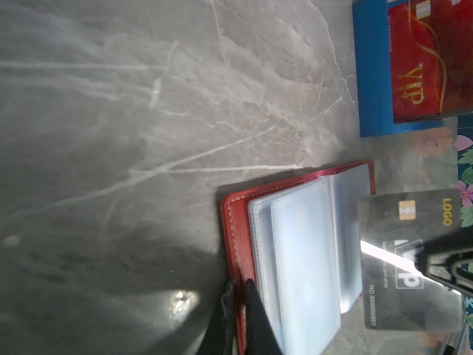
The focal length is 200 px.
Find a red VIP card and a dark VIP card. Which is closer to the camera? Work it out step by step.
Red VIP card: at (431, 21), depth ≈ 15.3 cm
Dark VIP card: at (407, 302), depth ≈ 12.7 cm
Depths: 12.7 < 15.3
Closer to the camera: dark VIP card
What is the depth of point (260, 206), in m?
0.10
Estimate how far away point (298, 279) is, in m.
0.12
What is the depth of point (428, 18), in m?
0.15
